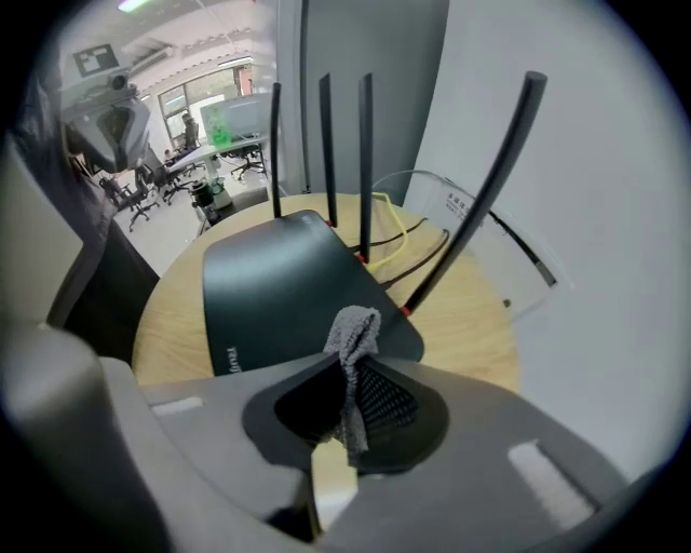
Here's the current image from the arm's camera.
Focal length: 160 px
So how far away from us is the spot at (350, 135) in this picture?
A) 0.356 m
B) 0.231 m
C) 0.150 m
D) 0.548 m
A
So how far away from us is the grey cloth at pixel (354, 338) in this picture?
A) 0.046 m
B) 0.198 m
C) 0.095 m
C
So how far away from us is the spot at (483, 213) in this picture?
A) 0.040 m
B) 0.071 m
B
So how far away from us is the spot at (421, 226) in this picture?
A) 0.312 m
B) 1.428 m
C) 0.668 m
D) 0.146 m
A
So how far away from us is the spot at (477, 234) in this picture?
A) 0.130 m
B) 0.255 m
B
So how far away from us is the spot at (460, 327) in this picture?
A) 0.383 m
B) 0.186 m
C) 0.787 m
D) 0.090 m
B
